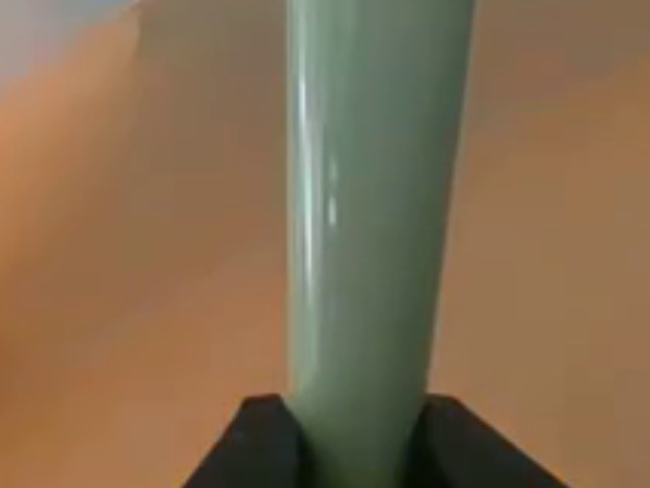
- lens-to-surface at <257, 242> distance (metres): 0.216
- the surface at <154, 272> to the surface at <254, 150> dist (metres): 0.042
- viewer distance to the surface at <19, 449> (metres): 0.232
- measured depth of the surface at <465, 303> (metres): 0.192
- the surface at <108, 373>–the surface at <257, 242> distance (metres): 0.048
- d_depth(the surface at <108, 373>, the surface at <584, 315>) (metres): 0.047
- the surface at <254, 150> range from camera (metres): 0.193
